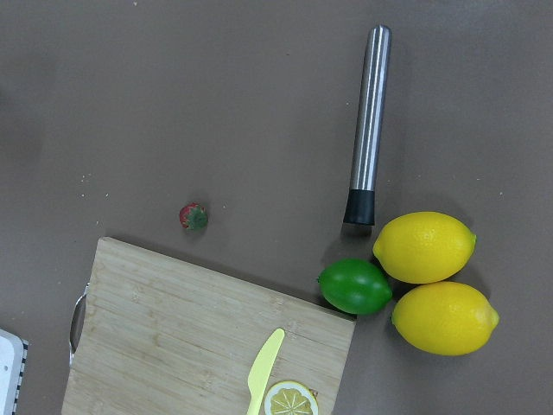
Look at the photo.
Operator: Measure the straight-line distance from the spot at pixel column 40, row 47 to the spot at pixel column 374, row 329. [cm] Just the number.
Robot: 57.7
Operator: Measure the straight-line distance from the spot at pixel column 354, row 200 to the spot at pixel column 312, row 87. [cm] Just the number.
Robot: 13.8
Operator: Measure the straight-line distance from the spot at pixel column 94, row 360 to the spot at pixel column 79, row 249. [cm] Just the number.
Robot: 14.3
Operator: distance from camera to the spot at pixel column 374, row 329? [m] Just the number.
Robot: 0.421
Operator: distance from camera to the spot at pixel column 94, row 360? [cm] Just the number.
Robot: 50.0
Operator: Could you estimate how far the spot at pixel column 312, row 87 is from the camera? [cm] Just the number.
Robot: 44.6
